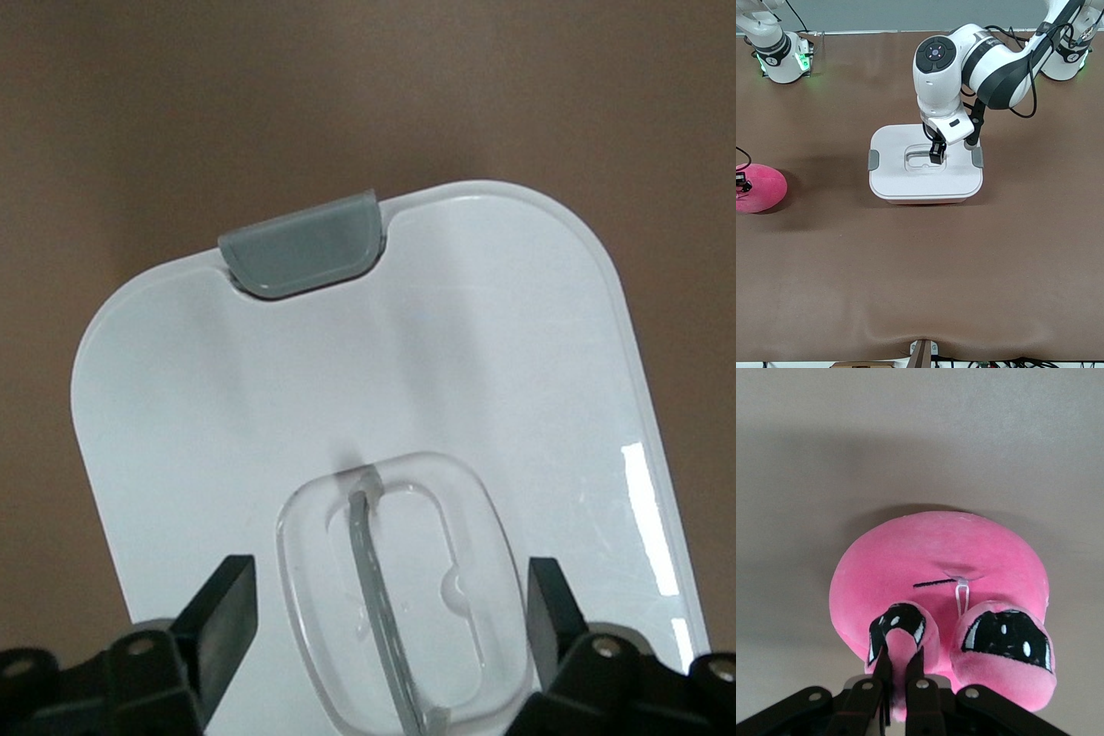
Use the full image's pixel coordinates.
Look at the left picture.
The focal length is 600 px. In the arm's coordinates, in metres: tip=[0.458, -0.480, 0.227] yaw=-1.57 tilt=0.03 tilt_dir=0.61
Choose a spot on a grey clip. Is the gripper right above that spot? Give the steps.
Grey clip: pixel (305, 241)
Going straight down, the gripper lands at: (406, 515)
Error right in the picture ≈ -0.036 m
Error up in the picture ≈ 0.110 m
Picture right, in the arm's axes = (cos(yaw), sin(yaw)) = (cos(-1.57), sin(-1.57)) = (0.001, -1.000)
Picture up, in the arm's axes = (-sin(yaw), cos(yaw)) = (1.000, 0.001)
Move = error right * picture right + error up * picture up = -0.036 * (0.001, -1.000) + 0.110 * (1.000, 0.001) = (0.110, 0.036) m
New position = tip + move = (0.458, -0.480) + (0.110, 0.036) = (0.568, -0.444) m
Distance to move = sqrt(0.110^2 + 0.036^2) = 0.116 m
Lined up (within 0.02 m)? 0.116 >= 0.02, so no
